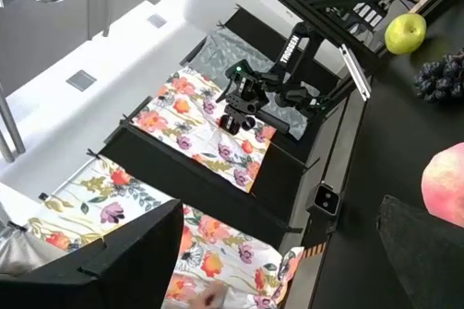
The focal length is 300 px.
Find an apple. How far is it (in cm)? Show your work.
Pixel: (407, 28)
Edges: (385, 33), (425, 33)
Size in the image = 425 - 385 = 40 px
Physical size: about 7.2 cm
Distance = focal length * physical size / size in the image = 300 * 7.2 / 40 = 54.0 cm
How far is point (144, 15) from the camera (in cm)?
344.6
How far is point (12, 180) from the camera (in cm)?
236.2
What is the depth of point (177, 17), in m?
3.559
